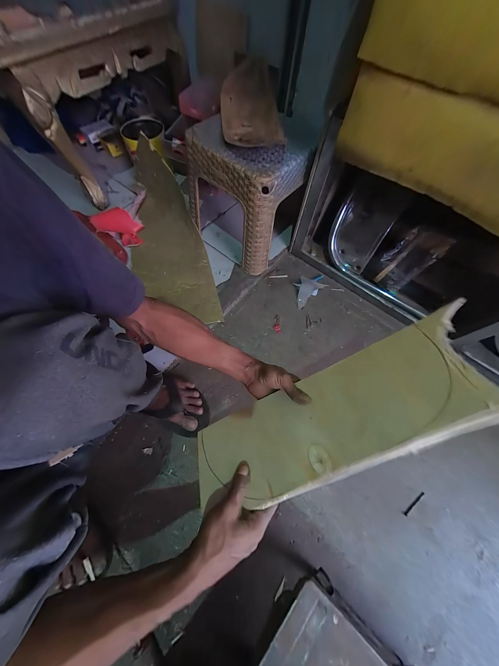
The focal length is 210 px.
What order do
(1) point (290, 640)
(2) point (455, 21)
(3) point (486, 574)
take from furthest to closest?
(3) point (486, 574)
(2) point (455, 21)
(1) point (290, 640)

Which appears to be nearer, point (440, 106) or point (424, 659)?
point (440, 106)

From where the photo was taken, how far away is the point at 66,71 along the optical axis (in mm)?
509

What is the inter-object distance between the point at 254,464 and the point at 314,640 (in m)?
0.187

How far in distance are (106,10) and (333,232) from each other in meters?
0.777

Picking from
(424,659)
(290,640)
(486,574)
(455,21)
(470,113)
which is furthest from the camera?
(486,574)

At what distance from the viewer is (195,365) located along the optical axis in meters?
0.608

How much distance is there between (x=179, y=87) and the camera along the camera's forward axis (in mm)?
669

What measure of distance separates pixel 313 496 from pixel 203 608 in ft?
0.993

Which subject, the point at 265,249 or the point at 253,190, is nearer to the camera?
the point at 253,190

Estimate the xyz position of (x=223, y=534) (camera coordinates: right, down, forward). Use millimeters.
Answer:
(-32, 251, 265)

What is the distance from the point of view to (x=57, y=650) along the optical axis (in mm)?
203

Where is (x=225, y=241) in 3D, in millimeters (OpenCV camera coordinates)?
(-88, -334, 781)

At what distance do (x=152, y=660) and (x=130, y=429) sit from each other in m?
0.397

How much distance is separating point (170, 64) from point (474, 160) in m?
0.877

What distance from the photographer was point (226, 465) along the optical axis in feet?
1.207

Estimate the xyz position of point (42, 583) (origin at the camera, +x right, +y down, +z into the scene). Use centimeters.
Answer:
(-16.4, 19.8, 16.9)

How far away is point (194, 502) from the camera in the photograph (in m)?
0.485

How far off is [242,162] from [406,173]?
1.128 ft

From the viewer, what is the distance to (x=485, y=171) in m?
0.340

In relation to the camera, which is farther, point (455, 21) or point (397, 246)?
point (397, 246)

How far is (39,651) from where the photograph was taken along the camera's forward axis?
0.201 metres

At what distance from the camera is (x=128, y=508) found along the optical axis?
471mm
